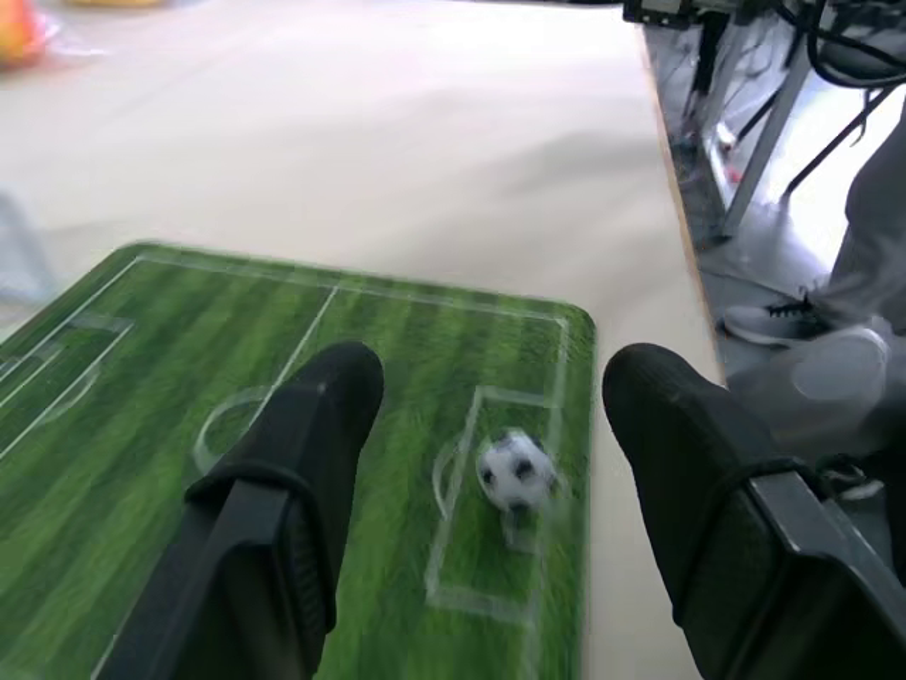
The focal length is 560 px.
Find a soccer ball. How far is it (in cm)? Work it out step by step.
Position in the image: (517, 475)
Opposite edges: (494, 441), (538, 507)
Size in pixels = sqrt((538 - 494)^2 + (507 - 441)^2) = 79 px
True size ≈ 2.4 cm
Distance = focal length * true size / size in pixels = 560 * 2.4 / 79 = 17.0 cm
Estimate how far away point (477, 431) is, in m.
0.195
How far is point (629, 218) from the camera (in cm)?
30.6
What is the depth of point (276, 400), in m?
0.079
